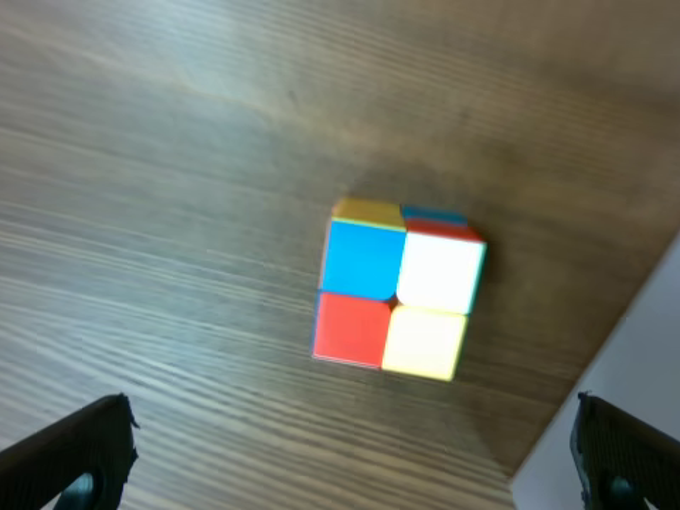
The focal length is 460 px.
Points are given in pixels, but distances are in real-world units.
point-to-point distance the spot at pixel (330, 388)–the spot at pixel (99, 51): 7.0 inches
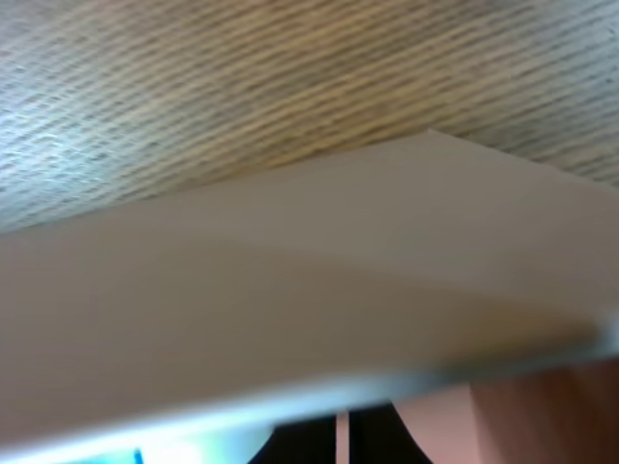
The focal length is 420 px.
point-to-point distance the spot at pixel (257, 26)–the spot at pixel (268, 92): 0.6 inches
